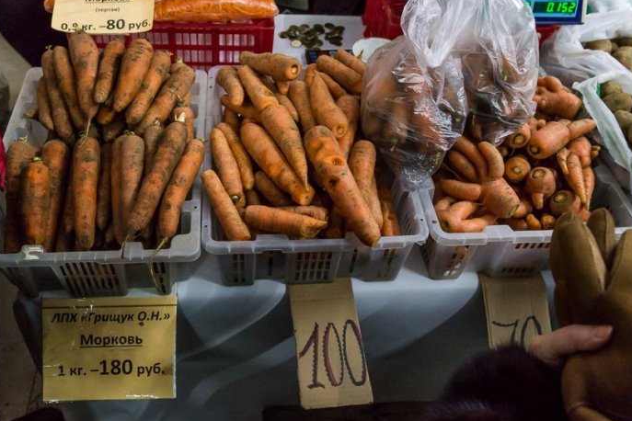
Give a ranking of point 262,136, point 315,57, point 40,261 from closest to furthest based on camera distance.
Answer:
point 40,261 → point 262,136 → point 315,57

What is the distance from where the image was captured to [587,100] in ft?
4.27

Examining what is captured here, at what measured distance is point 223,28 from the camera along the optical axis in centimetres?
147

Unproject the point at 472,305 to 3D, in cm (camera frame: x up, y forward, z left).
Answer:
(-21, 119, -35)

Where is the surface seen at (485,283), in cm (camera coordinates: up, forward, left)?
(-16, 114, -36)

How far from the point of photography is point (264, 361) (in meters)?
1.28

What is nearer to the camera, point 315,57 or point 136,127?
point 136,127

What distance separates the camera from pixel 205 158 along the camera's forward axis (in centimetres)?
117

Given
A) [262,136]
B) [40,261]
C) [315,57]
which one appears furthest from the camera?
[315,57]

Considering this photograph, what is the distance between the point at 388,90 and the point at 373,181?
0.19 m

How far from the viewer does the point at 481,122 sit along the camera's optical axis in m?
1.17

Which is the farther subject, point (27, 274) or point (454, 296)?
point (454, 296)

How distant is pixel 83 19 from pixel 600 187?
4.32ft

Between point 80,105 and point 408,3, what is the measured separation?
0.73 metres

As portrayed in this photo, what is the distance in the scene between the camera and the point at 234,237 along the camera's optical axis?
39.6 inches

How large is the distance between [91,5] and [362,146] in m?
0.79

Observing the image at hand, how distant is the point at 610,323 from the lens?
729 millimetres

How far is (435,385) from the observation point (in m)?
1.39

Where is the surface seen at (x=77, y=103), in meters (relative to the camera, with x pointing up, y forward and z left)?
(0.23, 1.17, 0.51)

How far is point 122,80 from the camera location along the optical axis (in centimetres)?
115

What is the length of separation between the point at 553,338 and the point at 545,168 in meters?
0.51

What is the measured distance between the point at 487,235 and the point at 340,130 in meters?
0.37

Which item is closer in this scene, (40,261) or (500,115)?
(40,261)
